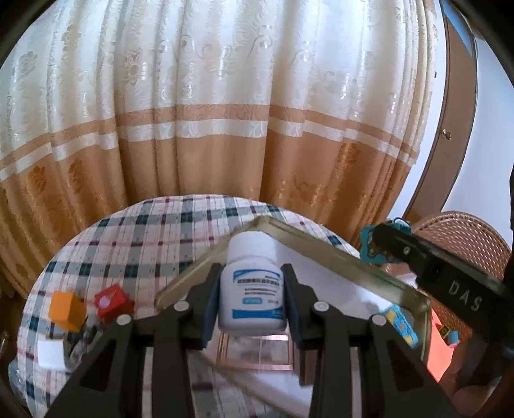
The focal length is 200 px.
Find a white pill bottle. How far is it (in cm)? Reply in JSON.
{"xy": [252, 289], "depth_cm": 8.7}
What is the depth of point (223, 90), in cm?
32.0
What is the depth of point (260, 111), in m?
0.328
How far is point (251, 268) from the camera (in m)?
0.095
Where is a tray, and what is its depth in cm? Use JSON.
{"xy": [337, 254], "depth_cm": 24.4}
